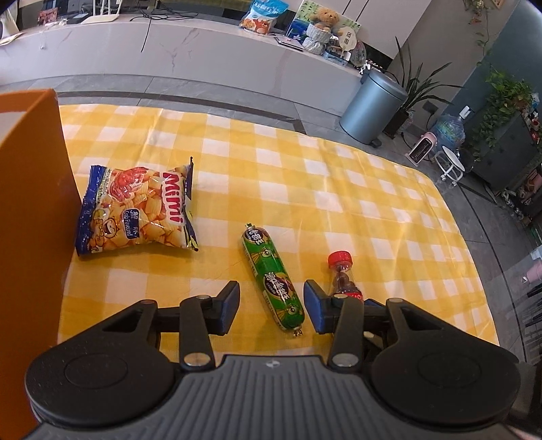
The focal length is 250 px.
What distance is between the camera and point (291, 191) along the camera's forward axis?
25.9cm

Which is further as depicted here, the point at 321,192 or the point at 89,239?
the point at 321,192

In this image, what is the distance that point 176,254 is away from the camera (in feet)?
0.58

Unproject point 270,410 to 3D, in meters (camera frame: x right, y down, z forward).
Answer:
(0.000, 0.040, 0.043)

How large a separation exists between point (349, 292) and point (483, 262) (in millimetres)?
1585

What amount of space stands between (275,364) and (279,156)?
0.26m

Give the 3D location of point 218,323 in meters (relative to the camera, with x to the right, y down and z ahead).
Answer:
(-0.021, 0.040, 0.096)

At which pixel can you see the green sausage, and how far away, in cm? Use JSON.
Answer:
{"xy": [272, 279], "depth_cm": 17.4}

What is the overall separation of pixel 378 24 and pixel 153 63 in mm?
1276

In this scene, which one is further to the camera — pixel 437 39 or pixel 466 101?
pixel 466 101

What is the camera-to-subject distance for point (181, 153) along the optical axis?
0.778 feet

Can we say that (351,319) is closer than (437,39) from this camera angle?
Yes

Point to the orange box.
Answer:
[30,202]

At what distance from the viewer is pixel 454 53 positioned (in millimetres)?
1112

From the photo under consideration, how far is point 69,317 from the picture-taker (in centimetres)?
12.1

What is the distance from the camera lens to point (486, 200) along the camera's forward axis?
1840 millimetres

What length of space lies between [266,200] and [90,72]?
1331mm

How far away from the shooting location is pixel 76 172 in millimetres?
179

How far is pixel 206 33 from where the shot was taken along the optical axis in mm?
869
